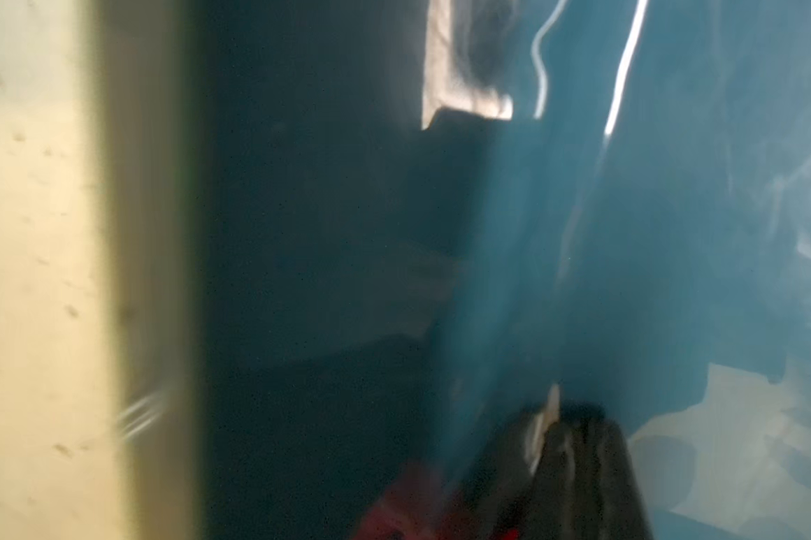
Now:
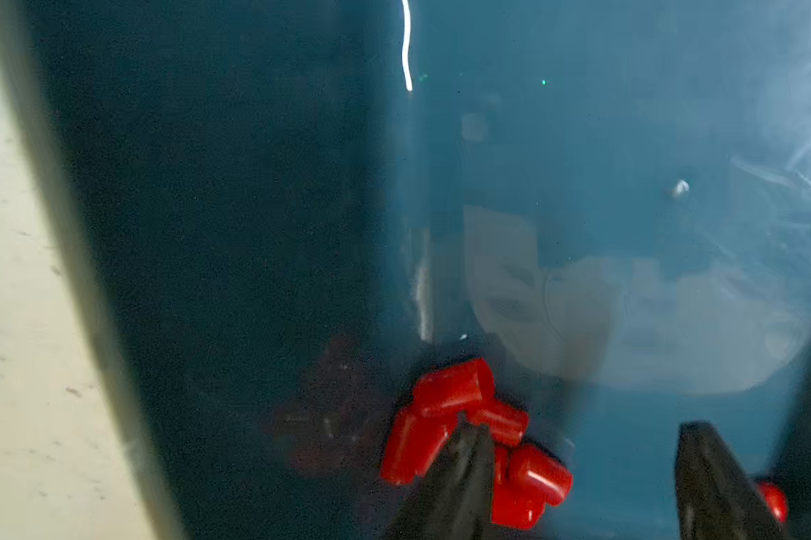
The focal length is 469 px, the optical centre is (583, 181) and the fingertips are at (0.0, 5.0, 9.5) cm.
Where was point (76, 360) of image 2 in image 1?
[77, 415]
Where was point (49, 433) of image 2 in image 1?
[24, 485]
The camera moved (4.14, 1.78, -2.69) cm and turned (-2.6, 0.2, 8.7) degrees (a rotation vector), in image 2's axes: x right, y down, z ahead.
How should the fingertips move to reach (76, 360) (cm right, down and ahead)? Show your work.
In image 1: (77, 415)
Lens distortion: small
Corrected for the turn = (77, 415) rotated by (2.6, -0.2, -8.7) degrees = (125, 461)
Disparity in y = 461 - 360 = 101 px
Pixels from centre = 461 - 181 = 280 px
Depth = (focal length * move down - pixels from centre * move ahead) / disparity = (469 * 1.78 - 280 * (-2.69)) / 101 = (834.82 - (-753.2)) / 101 = 1588.02 / 101 = 15.7 cm
Right of the camera ~ -17.0 cm
Down from the camera ~ 5.6 cm
Offset = (right, down, depth) - fingertips = (-17.0, 5.6, 15.7) - (0.0, 5.0, 9.5) = (-17.0, 0.6, 6.2) cm
Would closing now pinch that exact spot? no
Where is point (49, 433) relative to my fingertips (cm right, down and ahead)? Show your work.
In image 1: (24, 485)
Lens distortion: small
Corrected for the turn = (24, 485) rotated by (2.6, -0.2, -8.7) degrees = (87, 535)
Disparity in y = 535 - 433 = 102 px
Pixels from centre = 535 - 181 = 354 px
Depth = (focal length * move down - pixels from centre * move ahead) / disparity = (469 * 1.78 - 354 * (-2.69)) / 102 = (834.82 - (-952.26)) / 102 = 1787.08 / 102 = 17.5 cm
Right of the camera ~ -20.0 cm
Down from the camera ~ 8.9 cm
Offset = (right, down, depth) - fingertips = (-20.0, 8.9, 17.5) - (0.0, 5.0, 9.5) = (-20.0, 3.9, 8.0) cm
Would closing now pinch that exact spot? no
